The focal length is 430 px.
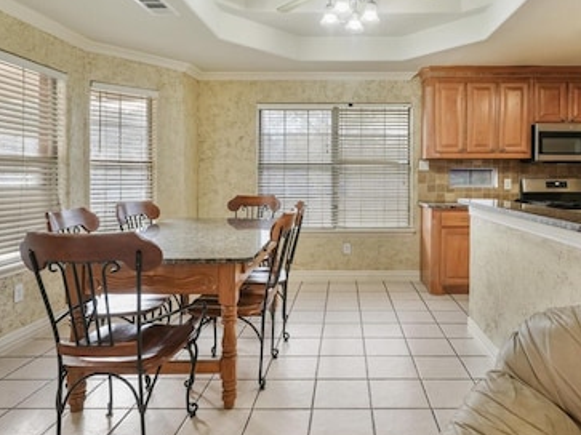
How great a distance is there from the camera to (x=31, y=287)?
3.54 meters

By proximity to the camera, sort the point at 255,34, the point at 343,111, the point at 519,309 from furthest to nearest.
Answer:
1. the point at 343,111
2. the point at 255,34
3. the point at 519,309

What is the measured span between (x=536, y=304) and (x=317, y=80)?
3.50 meters

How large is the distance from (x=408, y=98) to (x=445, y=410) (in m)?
3.46

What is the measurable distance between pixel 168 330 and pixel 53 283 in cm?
207

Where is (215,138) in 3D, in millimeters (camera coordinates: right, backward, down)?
(-812, -5019, -915)

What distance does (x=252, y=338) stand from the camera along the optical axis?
3368 mm

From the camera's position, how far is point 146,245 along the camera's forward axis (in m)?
1.73

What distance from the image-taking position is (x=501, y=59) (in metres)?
3.89

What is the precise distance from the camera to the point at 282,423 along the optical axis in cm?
221

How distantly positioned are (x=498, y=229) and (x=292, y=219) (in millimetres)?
1303

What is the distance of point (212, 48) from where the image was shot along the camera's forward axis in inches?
158

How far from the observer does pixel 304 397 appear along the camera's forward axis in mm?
2434

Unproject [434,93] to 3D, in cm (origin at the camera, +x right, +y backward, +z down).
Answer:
(152, -429, -131)

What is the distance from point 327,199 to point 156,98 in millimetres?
2078

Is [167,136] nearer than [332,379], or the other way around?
[332,379]

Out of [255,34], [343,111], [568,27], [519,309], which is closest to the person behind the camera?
[519,309]

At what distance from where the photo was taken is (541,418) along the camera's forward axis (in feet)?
3.48

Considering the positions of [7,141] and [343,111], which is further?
[343,111]

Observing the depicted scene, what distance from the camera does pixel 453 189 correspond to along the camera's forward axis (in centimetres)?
468

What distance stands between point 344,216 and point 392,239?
0.61 metres

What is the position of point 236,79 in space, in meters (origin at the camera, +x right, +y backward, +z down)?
(-0.58, -4.91, -1.58)
